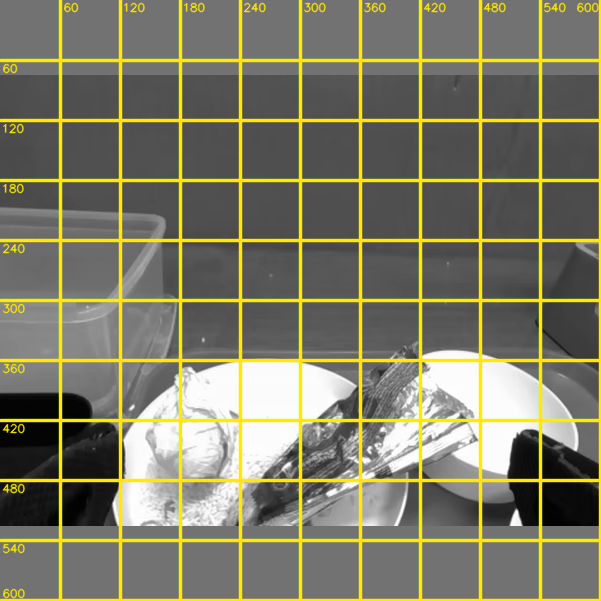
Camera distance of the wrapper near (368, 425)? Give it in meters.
Approximately 0.225 metres.
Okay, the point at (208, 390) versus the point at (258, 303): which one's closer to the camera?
The point at (208, 390).
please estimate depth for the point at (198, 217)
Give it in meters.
Approximately 0.591 metres.
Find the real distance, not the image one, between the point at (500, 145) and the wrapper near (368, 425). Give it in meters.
Approximately 0.503 metres.
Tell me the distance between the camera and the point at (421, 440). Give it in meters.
Approximately 0.230 metres.
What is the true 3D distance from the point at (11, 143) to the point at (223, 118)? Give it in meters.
Approximately 0.272 metres.
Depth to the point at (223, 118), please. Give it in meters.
Approximately 0.528 metres.
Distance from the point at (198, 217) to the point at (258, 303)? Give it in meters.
Approximately 0.196 metres.
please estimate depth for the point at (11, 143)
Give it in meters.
Approximately 0.534 metres.
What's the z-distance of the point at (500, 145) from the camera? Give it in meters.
Approximately 0.558 metres.
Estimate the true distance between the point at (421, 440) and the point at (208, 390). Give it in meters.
Approximately 0.132 metres.
